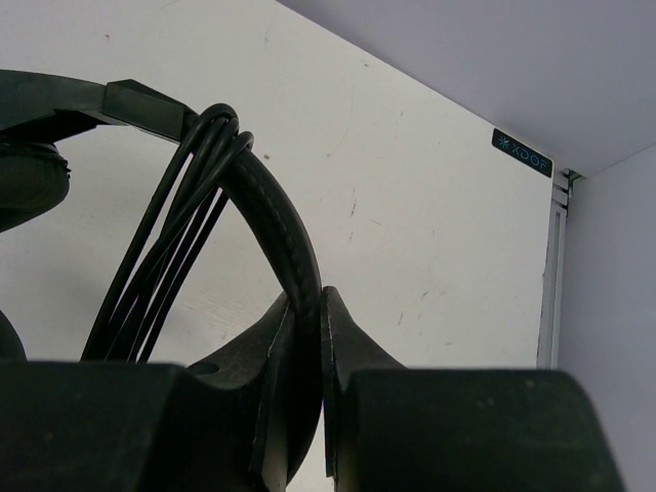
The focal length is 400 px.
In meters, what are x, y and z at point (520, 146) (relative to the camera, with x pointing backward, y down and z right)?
(-0.587, -0.156, 0.283)

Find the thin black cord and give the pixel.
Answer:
[165,241]

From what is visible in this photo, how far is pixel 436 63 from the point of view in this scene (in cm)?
53.0

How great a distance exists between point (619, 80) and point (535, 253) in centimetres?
22.8

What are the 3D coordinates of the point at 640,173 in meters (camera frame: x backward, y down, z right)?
(-0.538, -0.106, 0.423)

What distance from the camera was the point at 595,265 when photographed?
0.540 m

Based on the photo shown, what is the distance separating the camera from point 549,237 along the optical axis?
22.30 inches

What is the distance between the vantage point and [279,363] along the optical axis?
87 mm

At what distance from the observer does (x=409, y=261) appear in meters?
0.464

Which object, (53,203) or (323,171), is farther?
(323,171)

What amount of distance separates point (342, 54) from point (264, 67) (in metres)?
0.112

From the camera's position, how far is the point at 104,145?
38.7 cm

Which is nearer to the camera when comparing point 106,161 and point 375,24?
point 106,161

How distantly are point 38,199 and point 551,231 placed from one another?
61.0 cm

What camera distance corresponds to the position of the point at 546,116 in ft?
1.800

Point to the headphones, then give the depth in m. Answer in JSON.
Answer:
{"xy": [134, 103], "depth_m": 0.111}

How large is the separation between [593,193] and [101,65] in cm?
66.8

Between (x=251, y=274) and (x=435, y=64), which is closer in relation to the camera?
(x=251, y=274)

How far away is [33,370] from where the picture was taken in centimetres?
3.3
